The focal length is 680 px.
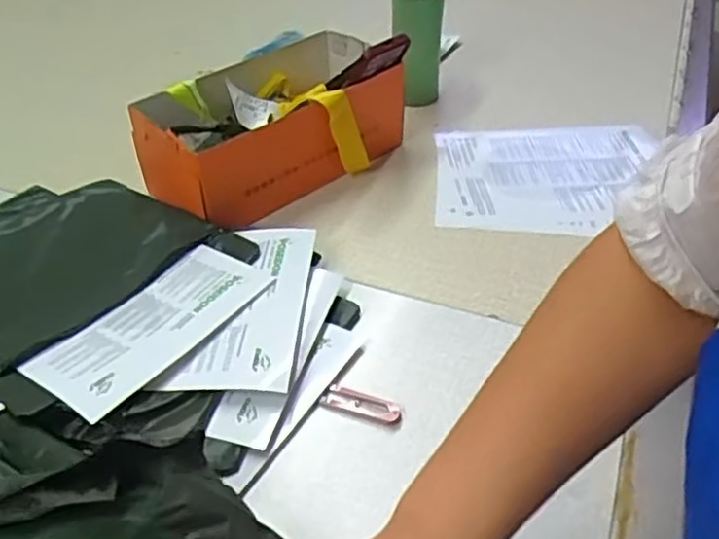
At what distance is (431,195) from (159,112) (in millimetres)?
334

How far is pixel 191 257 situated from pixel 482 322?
0.30m

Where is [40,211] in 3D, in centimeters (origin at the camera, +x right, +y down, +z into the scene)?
(-35.9, -6.5, 75.1)

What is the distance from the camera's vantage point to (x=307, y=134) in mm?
770

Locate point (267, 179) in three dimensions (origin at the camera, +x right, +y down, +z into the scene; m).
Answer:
(-0.104, -0.102, 0.761)

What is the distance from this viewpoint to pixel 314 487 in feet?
1.69

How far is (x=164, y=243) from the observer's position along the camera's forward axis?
0.69 metres

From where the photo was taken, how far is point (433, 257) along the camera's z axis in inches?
29.04

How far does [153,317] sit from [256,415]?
0.14 meters

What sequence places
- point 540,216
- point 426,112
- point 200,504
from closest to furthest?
point 200,504, point 540,216, point 426,112

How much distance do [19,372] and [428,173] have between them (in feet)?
1.76

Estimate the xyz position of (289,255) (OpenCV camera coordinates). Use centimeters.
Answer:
(-7.1, -1.4, 67.9)

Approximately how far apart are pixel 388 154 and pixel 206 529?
59.8 centimetres

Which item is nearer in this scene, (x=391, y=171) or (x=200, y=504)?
(x=200, y=504)

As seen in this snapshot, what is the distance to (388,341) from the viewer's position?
639mm

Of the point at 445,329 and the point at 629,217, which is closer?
the point at 629,217

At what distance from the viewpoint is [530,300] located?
0.69m

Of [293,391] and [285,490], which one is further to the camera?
[293,391]

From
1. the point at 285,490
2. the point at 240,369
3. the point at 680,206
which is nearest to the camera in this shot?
the point at 680,206

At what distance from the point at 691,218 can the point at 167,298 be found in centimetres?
45.7

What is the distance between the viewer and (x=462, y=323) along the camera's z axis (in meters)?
0.66

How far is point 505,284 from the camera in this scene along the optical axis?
70.5cm

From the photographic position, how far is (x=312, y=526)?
487mm
